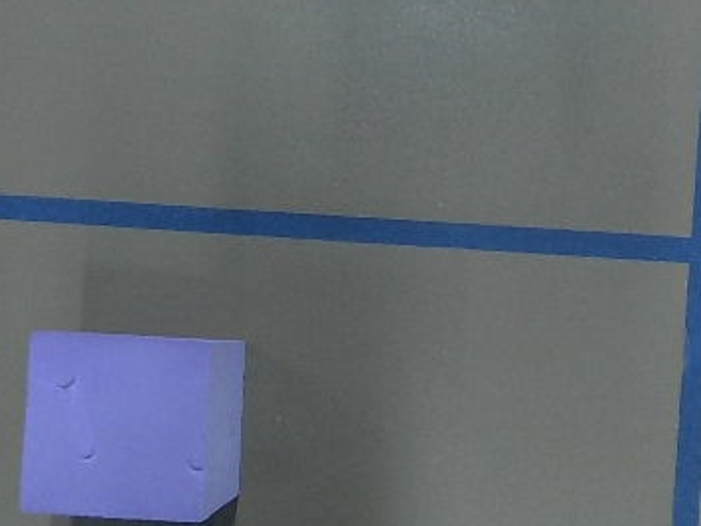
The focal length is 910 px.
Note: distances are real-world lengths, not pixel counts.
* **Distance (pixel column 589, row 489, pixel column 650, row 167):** 0.127 metres
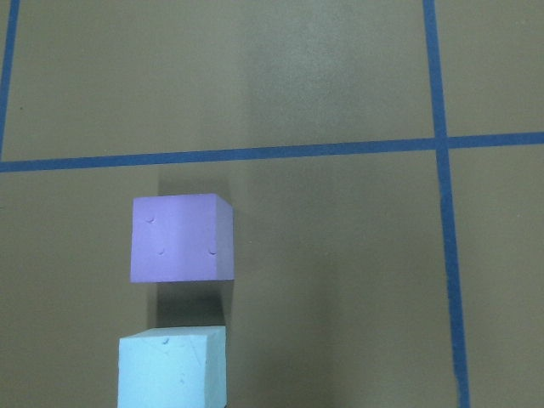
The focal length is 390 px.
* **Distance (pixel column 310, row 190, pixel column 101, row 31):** 0.256 metres
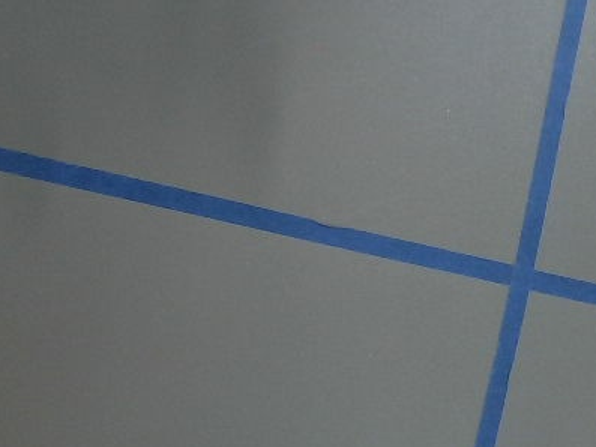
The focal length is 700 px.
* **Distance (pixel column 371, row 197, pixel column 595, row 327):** 0.125 metres
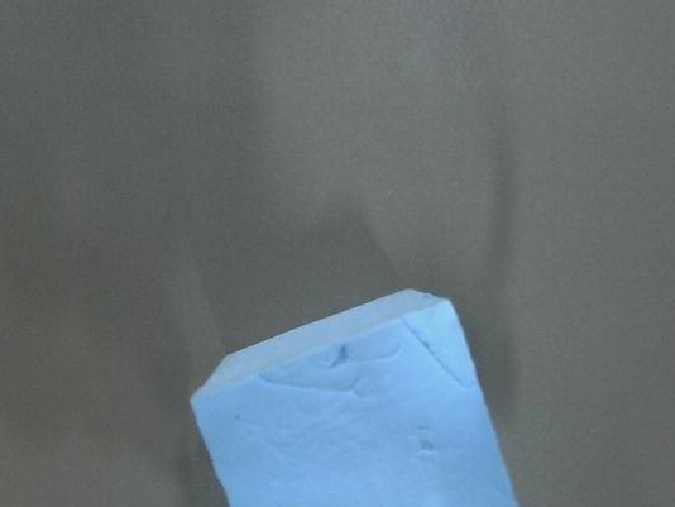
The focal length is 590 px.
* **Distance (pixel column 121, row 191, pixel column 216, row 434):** 0.091 metres
